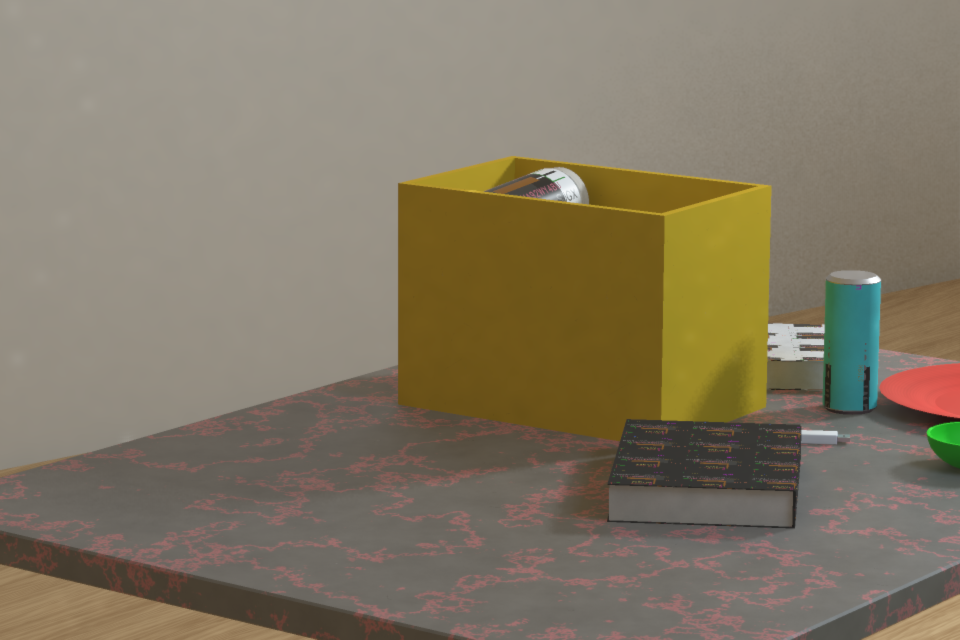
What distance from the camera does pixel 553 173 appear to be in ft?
11.087

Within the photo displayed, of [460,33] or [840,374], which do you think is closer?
[840,374]

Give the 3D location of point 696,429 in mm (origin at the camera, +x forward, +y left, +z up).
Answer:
(3130, -197, -100)

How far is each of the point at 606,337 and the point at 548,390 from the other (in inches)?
3.44

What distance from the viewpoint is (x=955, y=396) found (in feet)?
11.130

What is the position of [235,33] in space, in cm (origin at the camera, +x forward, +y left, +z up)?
(571.1, 40.7, 47.7)

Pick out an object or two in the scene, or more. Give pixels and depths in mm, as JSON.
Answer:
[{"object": "can", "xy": [851, 342], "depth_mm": 3313}]

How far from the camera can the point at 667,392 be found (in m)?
3.197

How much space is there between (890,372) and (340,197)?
2515 millimetres

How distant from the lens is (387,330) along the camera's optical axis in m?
6.048

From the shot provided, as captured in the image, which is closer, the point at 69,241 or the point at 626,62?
the point at 69,241

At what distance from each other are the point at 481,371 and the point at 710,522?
429 mm

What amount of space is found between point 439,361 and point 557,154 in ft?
9.720

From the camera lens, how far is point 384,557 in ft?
9.298

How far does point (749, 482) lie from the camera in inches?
115.98

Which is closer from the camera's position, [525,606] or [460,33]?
[525,606]

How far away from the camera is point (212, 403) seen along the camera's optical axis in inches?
228.54

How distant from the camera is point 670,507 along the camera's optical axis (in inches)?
115.70
